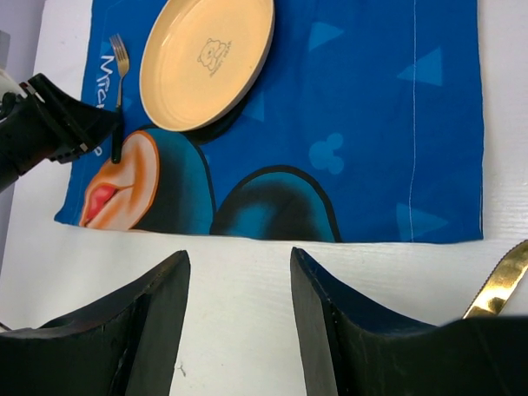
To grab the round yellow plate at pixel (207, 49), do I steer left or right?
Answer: left
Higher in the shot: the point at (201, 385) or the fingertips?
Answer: the fingertips
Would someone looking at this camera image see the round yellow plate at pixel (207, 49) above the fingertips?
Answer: yes
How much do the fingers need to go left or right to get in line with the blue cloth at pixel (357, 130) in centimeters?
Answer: right: 9.2 cm
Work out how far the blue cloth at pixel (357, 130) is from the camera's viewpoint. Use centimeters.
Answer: approx. 28.0 cm
